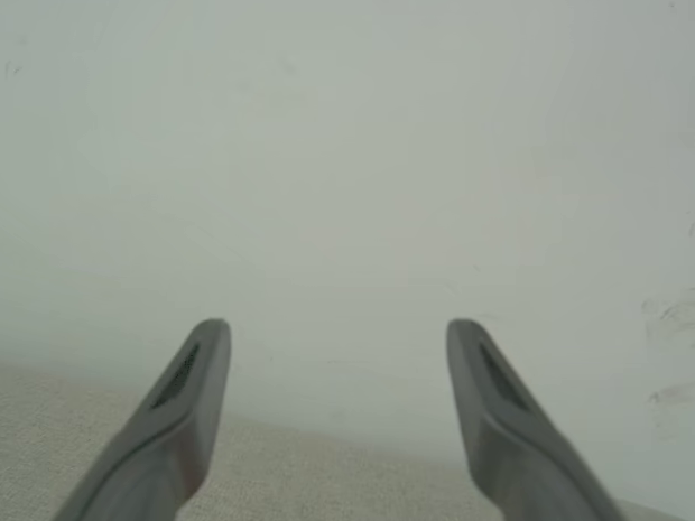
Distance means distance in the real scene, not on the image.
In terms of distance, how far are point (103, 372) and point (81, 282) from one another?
115 mm

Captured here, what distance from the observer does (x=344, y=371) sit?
0.628m

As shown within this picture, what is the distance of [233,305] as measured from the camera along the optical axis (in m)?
0.624

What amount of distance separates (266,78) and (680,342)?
1.667ft

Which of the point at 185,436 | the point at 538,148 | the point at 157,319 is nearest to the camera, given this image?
the point at 185,436

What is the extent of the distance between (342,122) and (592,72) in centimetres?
23.8

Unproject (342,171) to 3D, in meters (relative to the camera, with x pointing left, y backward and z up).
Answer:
(0.006, -0.574, 0.092)

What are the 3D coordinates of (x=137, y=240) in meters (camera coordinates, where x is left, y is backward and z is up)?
(0.241, -0.620, 0.024)

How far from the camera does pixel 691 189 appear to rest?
53.5cm

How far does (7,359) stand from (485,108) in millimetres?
647

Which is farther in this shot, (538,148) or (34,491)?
(538,148)

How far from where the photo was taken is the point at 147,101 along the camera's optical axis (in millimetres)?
582

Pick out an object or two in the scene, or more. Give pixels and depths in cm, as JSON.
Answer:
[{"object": "pale wall", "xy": [337, 130], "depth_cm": 56.5}]

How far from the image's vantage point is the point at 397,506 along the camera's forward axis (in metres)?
0.374

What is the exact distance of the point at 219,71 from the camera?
0.566 m

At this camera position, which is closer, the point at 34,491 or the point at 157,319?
the point at 34,491

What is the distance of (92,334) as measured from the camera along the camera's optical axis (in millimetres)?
655

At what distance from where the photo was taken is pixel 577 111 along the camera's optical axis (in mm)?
532
